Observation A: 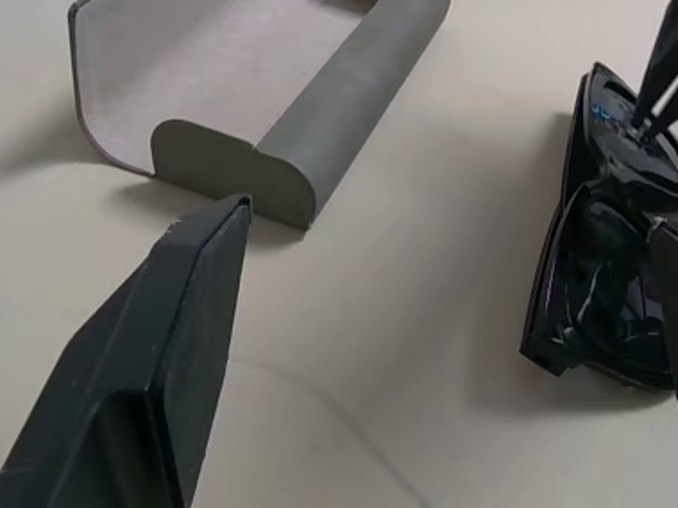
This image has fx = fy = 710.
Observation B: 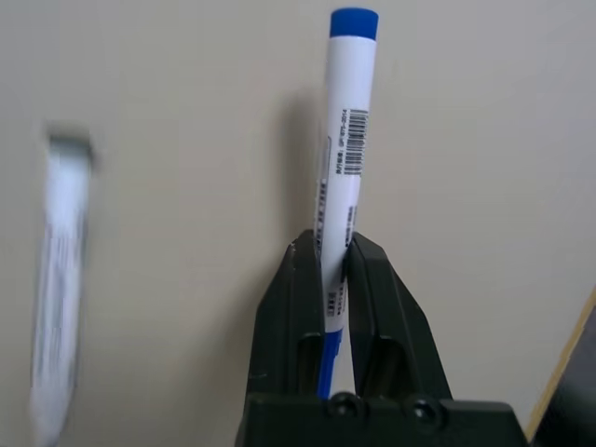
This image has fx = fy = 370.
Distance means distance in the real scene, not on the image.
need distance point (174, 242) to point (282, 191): 46 mm.
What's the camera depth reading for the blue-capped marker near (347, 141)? 104 mm.
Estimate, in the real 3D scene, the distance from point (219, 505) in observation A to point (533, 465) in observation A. 79 mm.
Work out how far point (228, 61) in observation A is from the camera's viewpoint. 288 mm.
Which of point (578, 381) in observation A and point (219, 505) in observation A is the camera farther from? Point (578, 381) in observation A.
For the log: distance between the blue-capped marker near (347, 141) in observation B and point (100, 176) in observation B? 97 mm.
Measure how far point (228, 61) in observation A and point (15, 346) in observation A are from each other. 146 mm.
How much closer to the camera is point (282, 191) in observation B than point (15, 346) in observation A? 53 mm.
